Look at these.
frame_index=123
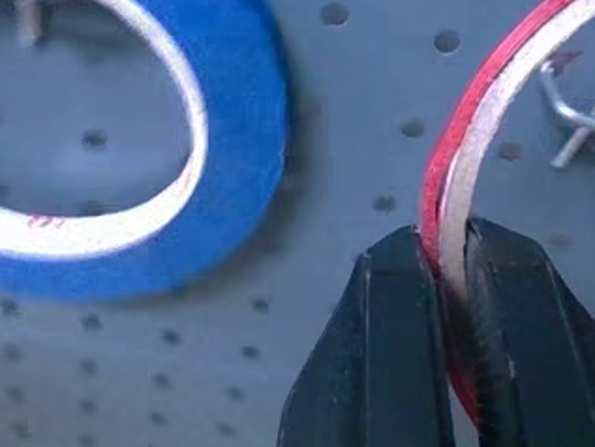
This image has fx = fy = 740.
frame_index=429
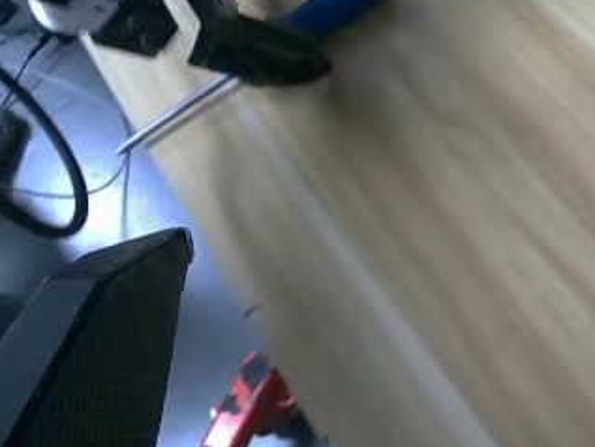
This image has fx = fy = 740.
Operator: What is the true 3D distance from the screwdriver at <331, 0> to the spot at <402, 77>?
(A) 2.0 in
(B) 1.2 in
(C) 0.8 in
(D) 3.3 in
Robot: (A)
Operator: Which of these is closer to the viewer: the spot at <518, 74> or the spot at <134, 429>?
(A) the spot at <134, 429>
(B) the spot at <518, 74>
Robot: (A)
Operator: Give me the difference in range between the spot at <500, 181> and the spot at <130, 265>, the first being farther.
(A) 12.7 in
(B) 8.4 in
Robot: (B)
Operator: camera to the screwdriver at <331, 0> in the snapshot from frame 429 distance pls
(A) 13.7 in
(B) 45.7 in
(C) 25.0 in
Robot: (A)
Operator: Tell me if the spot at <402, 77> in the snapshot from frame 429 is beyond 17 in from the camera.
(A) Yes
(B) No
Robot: (B)
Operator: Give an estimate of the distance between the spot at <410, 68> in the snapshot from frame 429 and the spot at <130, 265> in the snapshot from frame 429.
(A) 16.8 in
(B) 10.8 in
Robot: (B)
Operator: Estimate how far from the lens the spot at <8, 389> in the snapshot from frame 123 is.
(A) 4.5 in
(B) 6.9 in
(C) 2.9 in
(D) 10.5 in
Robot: (D)
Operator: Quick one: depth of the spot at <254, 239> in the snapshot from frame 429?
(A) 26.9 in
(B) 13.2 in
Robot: (B)
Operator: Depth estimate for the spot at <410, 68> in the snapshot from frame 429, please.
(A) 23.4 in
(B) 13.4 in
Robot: (B)
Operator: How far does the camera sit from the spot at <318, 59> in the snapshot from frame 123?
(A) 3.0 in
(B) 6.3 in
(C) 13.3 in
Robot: (B)
